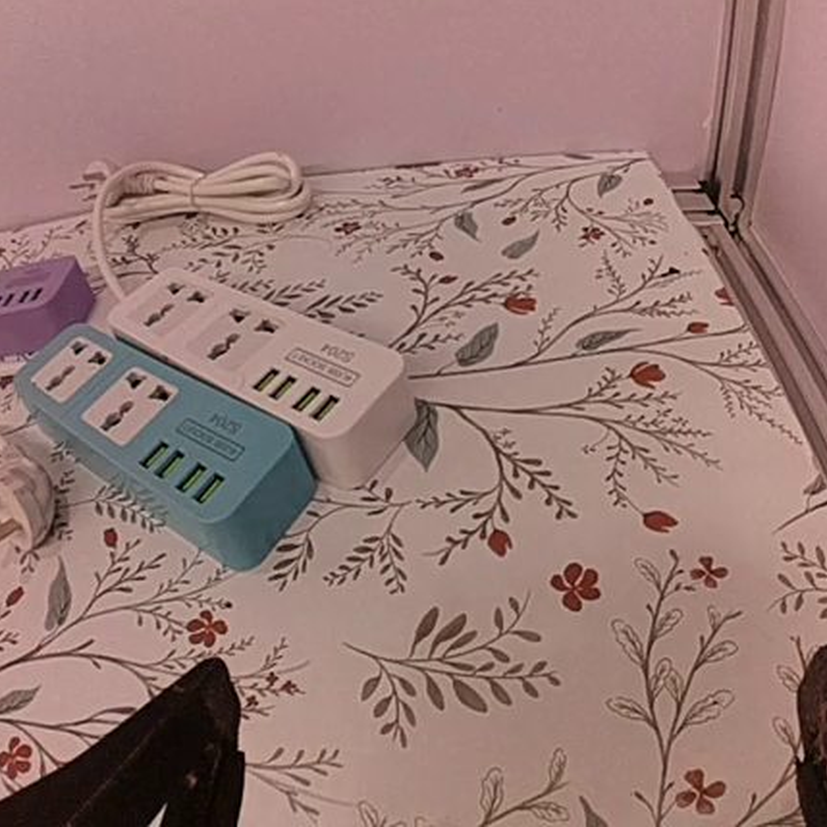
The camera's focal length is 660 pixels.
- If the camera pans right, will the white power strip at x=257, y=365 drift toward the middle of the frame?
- No.
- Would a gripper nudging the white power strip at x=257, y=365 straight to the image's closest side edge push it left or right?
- Left.
